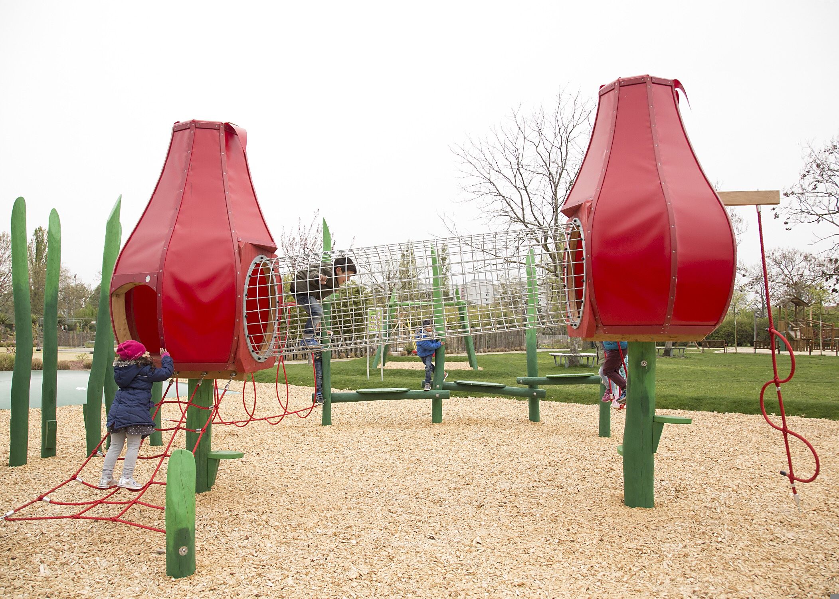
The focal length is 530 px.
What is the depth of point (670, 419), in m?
4.172
